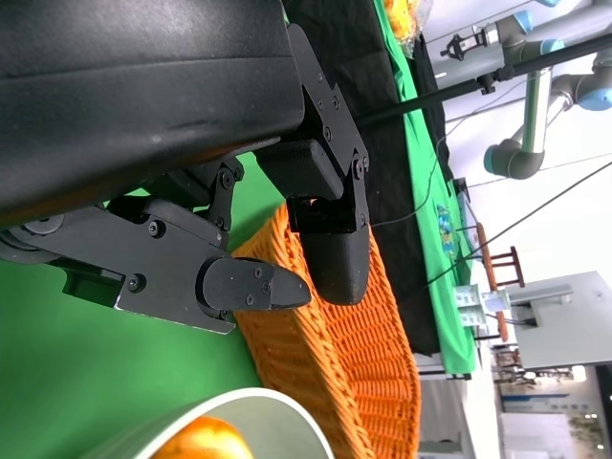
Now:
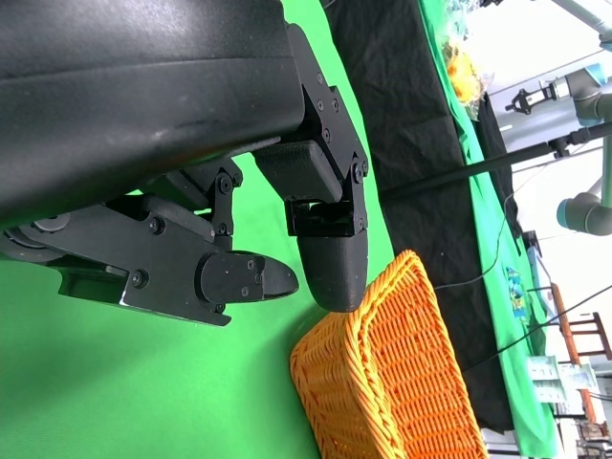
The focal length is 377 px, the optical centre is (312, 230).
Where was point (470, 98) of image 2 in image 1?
[406, 34]
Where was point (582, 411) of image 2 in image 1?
[498, 332]
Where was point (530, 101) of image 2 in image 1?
[463, 47]
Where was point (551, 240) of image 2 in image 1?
[478, 187]
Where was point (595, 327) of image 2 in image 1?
[511, 259]
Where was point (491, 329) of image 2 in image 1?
[422, 262]
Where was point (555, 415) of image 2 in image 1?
[475, 337]
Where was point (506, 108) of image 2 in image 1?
[441, 54]
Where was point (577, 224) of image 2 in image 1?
[500, 169]
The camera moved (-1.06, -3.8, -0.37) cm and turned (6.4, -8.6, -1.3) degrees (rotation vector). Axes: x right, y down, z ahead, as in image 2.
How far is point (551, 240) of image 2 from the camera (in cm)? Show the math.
Match in image 1: (478, 187)
Lens distortion: small
Without the rotation = (478, 187) rotated by (-6.4, 8.6, 1.3) degrees = (550, 232)
Parallax in y = 232 - 240 = -8 px, too small to triangulate
Depth: about 171.8 cm
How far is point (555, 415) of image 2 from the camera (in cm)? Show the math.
Match in image 1: (475, 337)
Lens distortion: small
Without the rotation = (475, 337) rotated by (-6.4, 8.6, 1.3) degrees = (553, 400)
Parallax in y = 400 - 415 = -15 px
Pixels from centre = 400 - 230 = 170 px
Depth = (focal length * move down - pixels from centre * move ahead) / parallax = (377 * (-3.8) - 170 * (-0.37)) / (-15) = (-1432.6 - (-62.9)) / (-15) = -1369.7 / (-15) = 91.3 cm
